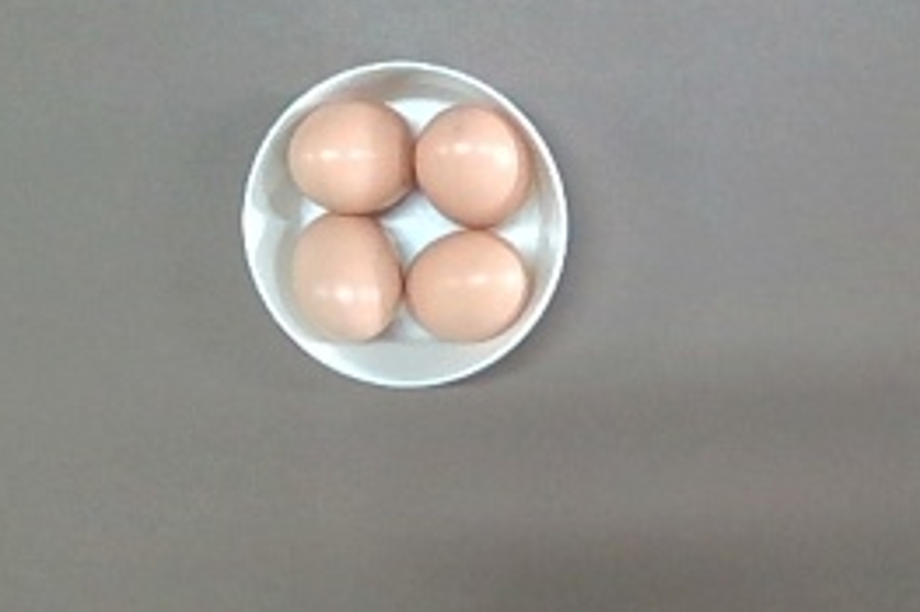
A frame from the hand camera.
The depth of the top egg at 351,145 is 19.1 in.
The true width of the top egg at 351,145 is 1.7 in.
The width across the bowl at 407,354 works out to 4.7 in.
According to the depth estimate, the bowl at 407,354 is 20.1 in from the camera.
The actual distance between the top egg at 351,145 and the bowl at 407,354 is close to 3.2 in.
